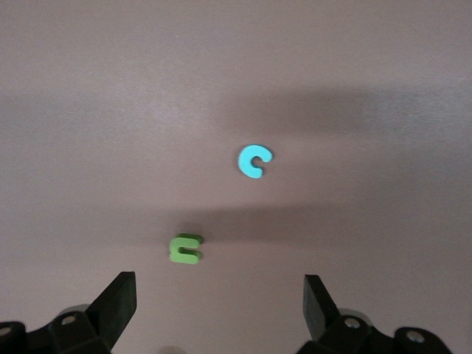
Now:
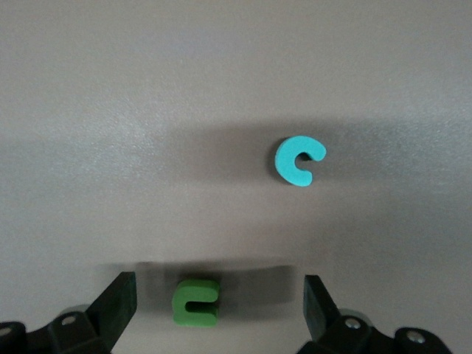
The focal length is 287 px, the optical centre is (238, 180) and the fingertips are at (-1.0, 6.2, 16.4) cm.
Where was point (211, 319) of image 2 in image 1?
[194, 258]
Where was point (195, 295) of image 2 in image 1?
[184, 243]
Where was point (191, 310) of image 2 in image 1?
[182, 252]
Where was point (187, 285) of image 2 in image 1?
[179, 237]
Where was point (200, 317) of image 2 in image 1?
[189, 257]
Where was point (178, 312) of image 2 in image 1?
[173, 252]
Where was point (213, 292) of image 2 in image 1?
[197, 242]
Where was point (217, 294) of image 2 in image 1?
[199, 243]
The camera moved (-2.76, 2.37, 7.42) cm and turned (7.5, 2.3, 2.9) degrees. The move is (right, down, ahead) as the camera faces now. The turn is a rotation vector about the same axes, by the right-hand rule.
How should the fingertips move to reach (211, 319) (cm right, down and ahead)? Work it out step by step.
In image 1: (194, 258)
Lens distortion: small
Without the rotation = (194, 258) rotated by (-7.5, -2.3, -2.9) degrees = (185, 303)
Disparity in x = 185 - 211 = -26 px
Pixels from centre = 185 - 238 = -53 px
Depth = (focal length × move right - pixels from centre × move ahead) / disparity = (287 × (-2.76) - (-53) × 7.42) / (-26) = (-792.12 - (-393.26)) / (-26) = -398.86 / (-26) = 15.3 cm
Right of the camera = (x - centre x) × depth / focal length = (211 - 238) × 15.3 / 287 = -1.4 cm
Down from the camera = (y - centre y) × depth / focal length = (319 - 180) × 15.3 / 287 = 7.4 cm
Offset = (right, down, depth) - fingertips = (-1.4, 7.4, 15.3) - (-1.0, 6.2, 16.4) = (-0.4, 1.2, -1.1) cm
Is that point where the fingertips would close? maybe
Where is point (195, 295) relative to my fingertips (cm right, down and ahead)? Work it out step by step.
In image 1: (184, 243)
Lens distortion: small
Without the rotation = (184, 243) rotated by (-7.5, -2.3, -2.9) degrees = (174, 288)
Disparity in x = 174 - 195 = -21 px
Pixels from centre = 174 - 238 = -64 px
Depth = (focal length × move right - pixels from centre × move ahead) / disparity = (287 × (-2.76) - (-64) × 7.42) / (-21) = (-792.12 - (-474.88)) / (-21) = -317.24 / (-21) = 15.1 cm
Right of the camera = (x - centre x) × depth / focal length = (195 - 238) × 15.1 / 287 = -2.3 cm
Down from the camera = (y - centre y) × depth / focal length = (295 - 180) × 15.1 / 287 = 6.1 cm
Offset = (right, down, depth) - fingertips = (-2.3, 6.1, 15.1) - (-1.0, 6.2, 16.4) = (-1.3, -0.1, -1.3) cm
Is that point where the fingertips would close? yes
